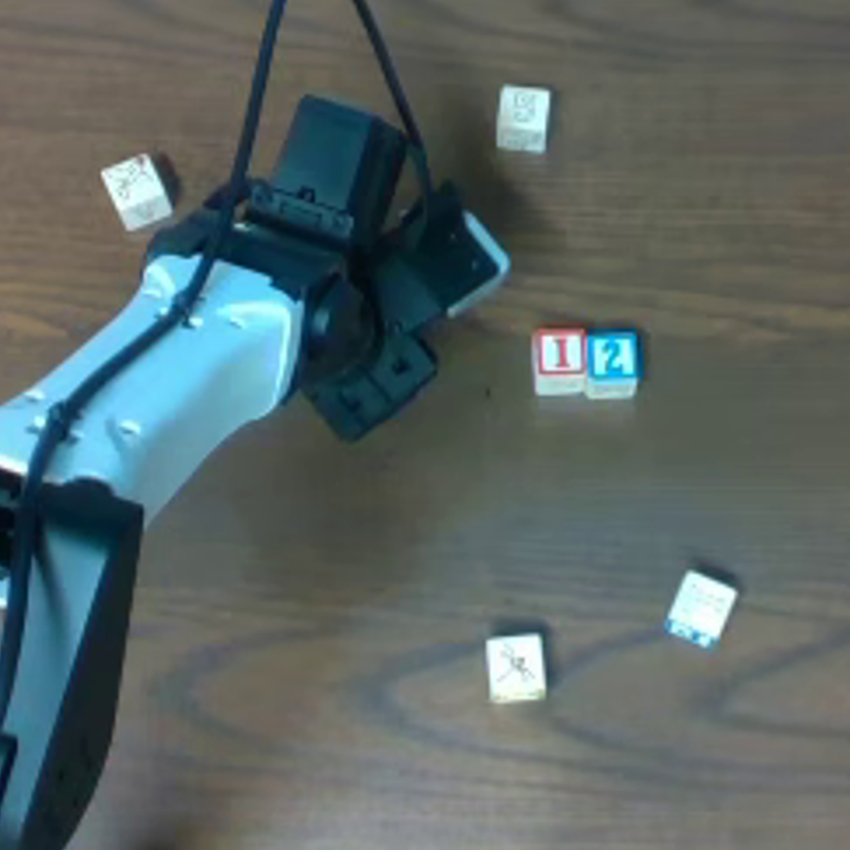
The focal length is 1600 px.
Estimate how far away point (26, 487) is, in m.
0.49
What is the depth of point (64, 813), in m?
0.51
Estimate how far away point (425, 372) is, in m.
0.84
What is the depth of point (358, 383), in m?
0.84
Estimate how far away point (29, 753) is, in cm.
47.5
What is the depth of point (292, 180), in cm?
72.5
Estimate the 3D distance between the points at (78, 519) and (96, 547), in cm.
1.2
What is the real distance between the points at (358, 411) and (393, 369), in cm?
2.9
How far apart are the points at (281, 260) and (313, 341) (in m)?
0.04
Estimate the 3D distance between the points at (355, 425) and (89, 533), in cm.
37.2
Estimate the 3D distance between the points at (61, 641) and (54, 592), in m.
0.01
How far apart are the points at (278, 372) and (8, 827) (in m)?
0.23
